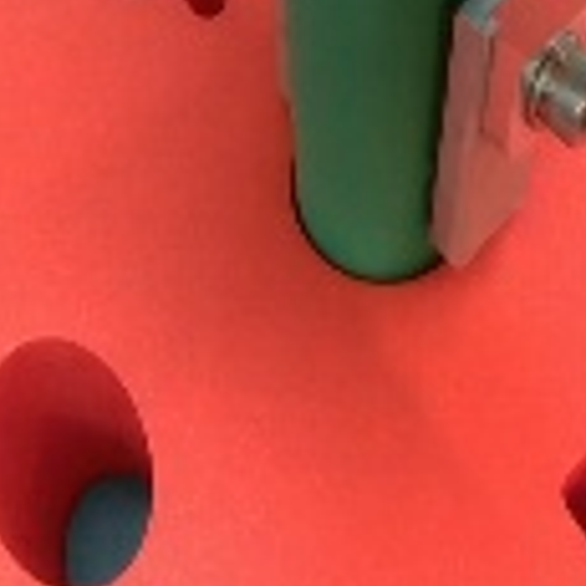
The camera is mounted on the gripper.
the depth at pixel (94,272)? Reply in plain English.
14.8cm.
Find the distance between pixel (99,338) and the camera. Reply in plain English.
Around 14.2cm.
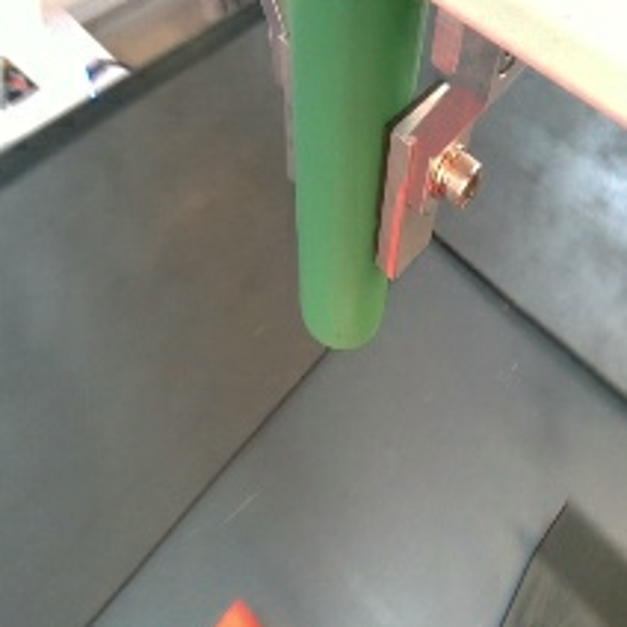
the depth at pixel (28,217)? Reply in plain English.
28.7cm.
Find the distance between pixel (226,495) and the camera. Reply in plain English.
Around 36.6cm.
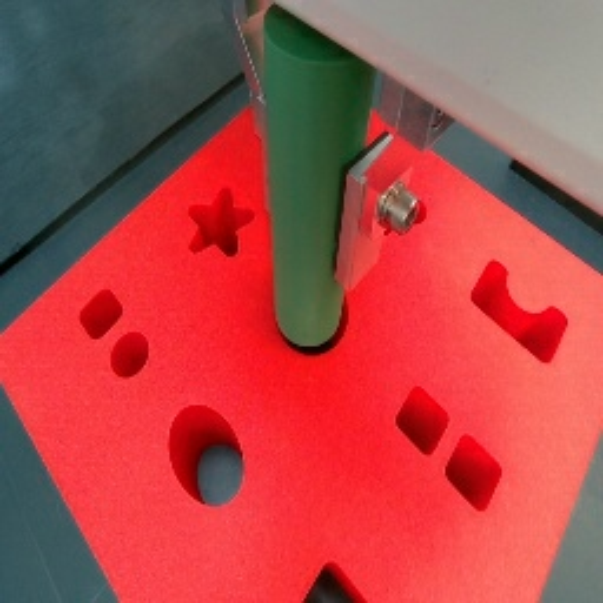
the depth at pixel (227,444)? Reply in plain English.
20.0cm.
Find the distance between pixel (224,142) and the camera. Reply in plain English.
Around 22.5cm.
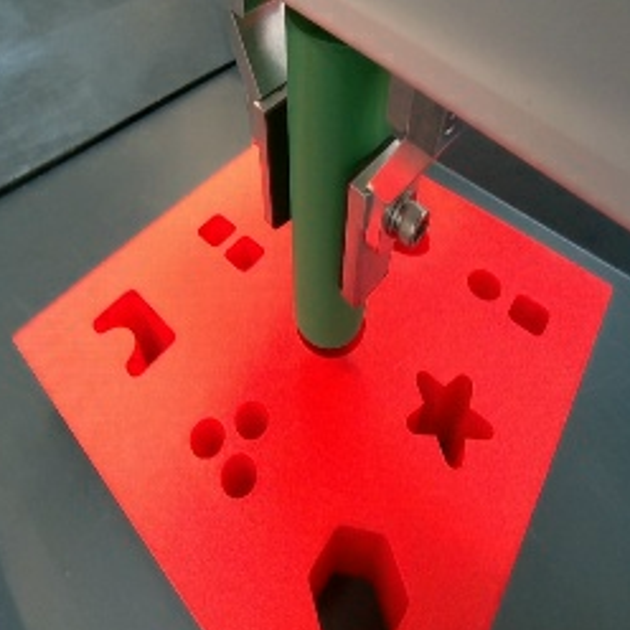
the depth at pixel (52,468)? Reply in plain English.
21.5cm.
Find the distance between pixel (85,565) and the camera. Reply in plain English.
Around 19.1cm.
